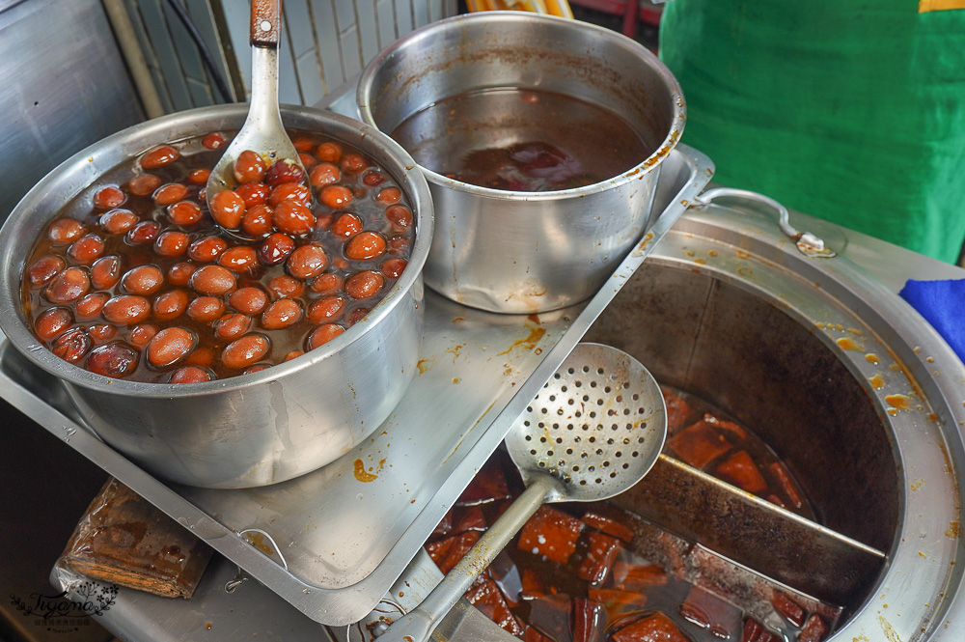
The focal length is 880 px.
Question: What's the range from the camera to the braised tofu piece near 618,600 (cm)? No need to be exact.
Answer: The braised tofu piece near 618,600 lies at roughly 72cm from the camera.

